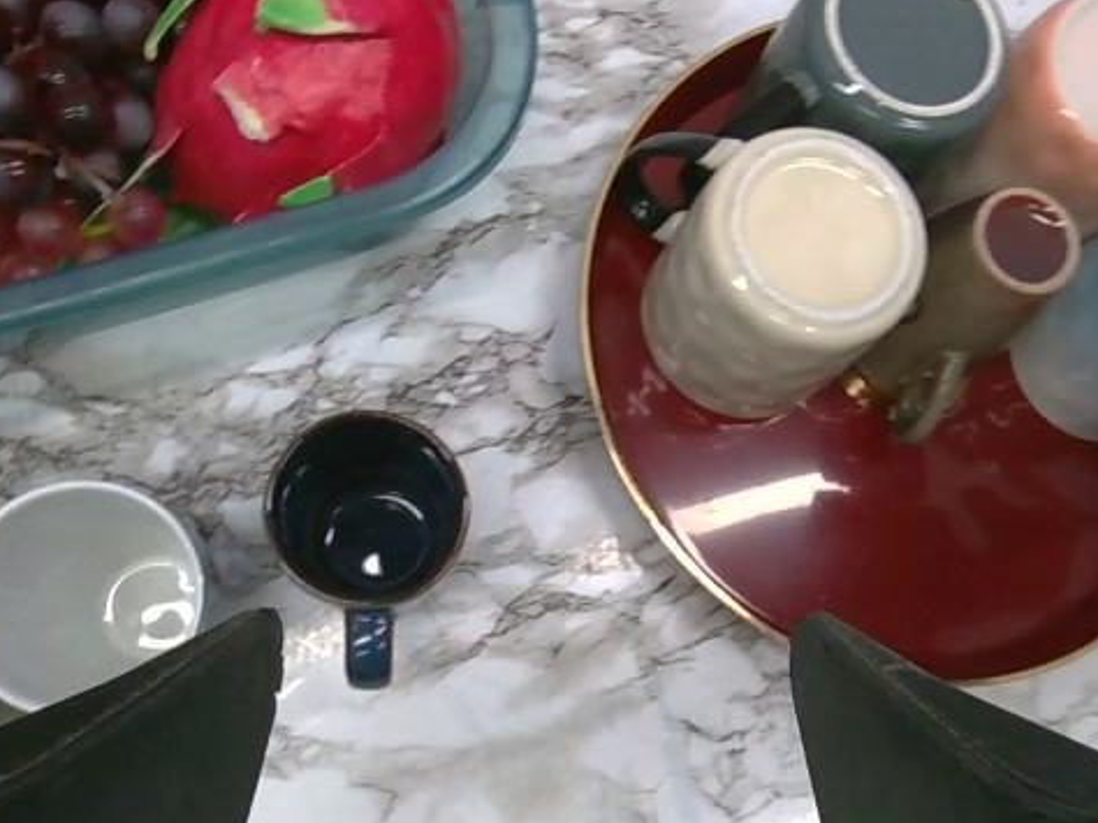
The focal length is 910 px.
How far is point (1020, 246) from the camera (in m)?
0.324
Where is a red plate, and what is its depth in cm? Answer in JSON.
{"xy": [994, 545], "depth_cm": 39.9}
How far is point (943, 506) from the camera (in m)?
0.399
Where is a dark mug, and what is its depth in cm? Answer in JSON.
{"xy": [886, 56], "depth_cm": 32.6}
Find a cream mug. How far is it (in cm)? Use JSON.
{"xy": [793, 260], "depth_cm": 31.1}
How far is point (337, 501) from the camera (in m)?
0.334
